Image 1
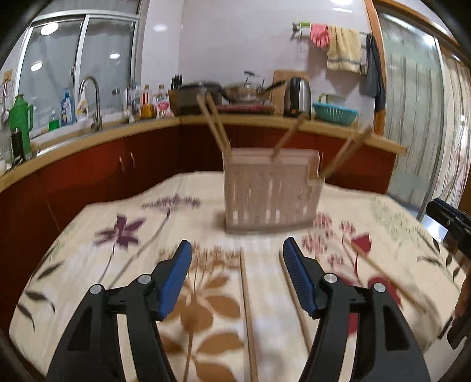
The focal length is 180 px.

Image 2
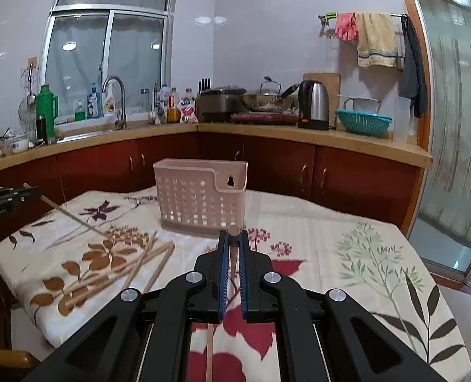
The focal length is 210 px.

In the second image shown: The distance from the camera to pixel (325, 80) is 104 cm.
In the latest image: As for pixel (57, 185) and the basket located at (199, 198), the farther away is pixel (57, 185).
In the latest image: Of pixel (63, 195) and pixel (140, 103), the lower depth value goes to pixel (63, 195).
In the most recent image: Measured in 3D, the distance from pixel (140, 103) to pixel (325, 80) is 136 cm.
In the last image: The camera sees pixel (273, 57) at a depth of 126 cm.
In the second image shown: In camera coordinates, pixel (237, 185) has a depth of 43 cm.
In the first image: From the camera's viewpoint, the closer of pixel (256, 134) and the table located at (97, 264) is the table located at (97, 264).
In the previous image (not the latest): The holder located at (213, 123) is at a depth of 23 cm.
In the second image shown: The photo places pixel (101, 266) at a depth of 31 cm.
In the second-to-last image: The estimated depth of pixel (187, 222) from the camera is 37 cm.
